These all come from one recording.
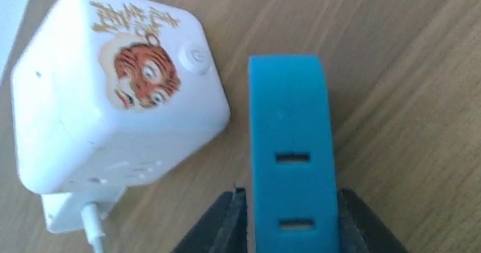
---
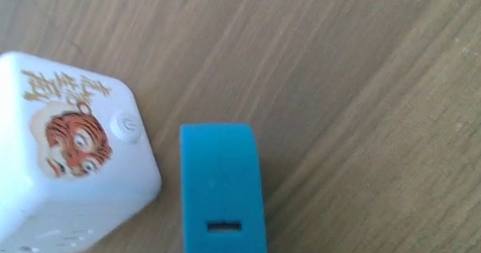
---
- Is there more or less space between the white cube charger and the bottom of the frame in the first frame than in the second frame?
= more
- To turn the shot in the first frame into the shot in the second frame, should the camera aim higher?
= yes
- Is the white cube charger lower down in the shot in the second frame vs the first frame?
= yes
